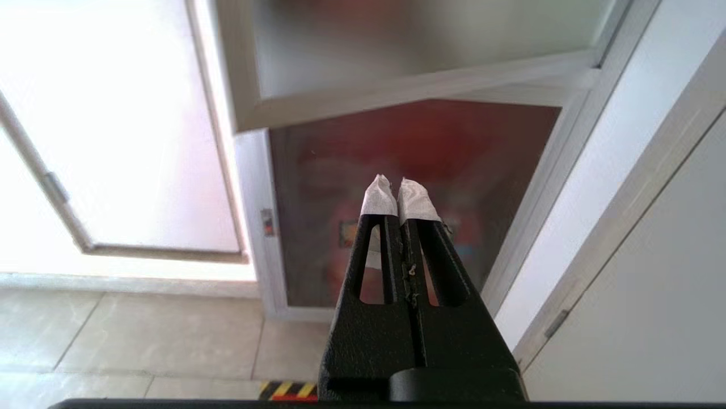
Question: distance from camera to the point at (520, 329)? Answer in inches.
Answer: 35.6 inches.

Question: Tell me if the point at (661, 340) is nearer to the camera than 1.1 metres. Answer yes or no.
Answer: Yes

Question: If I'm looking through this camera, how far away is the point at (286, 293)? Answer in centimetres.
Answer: Somewhere near 100.2 centimetres.

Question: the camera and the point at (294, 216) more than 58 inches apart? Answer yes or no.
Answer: No

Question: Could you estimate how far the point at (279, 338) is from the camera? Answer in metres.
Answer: Depth: 1.189 metres.

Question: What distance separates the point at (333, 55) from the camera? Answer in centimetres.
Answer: The camera is 37.8 centimetres from the point at (333, 55).

